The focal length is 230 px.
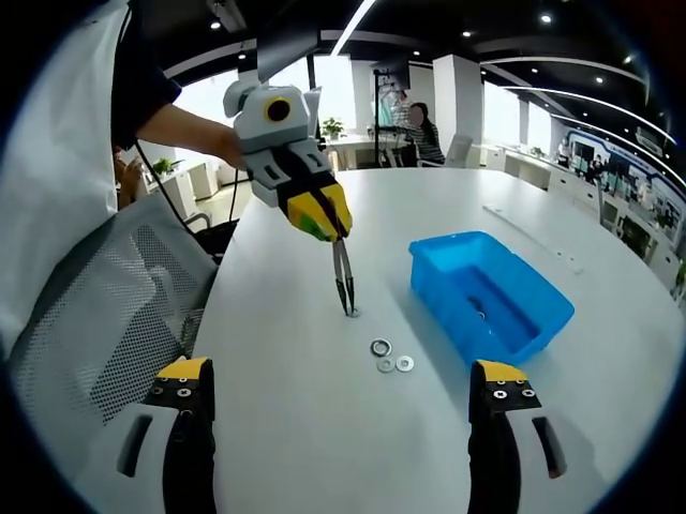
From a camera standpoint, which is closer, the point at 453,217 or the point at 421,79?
the point at 453,217

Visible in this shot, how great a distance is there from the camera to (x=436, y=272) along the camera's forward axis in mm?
197

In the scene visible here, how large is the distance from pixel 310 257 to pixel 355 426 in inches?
9.30

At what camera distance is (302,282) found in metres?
0.28

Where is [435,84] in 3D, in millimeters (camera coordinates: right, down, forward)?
(1799, -3518, 3173)

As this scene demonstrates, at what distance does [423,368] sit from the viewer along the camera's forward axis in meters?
0.17

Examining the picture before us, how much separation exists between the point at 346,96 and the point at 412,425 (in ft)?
15.25

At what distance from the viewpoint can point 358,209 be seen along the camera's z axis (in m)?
0.47

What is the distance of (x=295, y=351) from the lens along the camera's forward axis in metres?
0.19

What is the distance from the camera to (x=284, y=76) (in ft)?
9.69

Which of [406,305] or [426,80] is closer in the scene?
[406,305]

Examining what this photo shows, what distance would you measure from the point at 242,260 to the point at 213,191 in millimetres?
4244

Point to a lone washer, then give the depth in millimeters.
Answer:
(351, 313), 230 millimeters

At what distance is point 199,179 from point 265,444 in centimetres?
436.1

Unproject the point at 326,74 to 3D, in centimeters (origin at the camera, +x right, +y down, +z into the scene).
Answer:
(-34.0, -350.6, 314.9)

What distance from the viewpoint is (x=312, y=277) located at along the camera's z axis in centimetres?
28.5

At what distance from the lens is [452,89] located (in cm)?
284.0

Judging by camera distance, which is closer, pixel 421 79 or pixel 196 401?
pixel 196 401
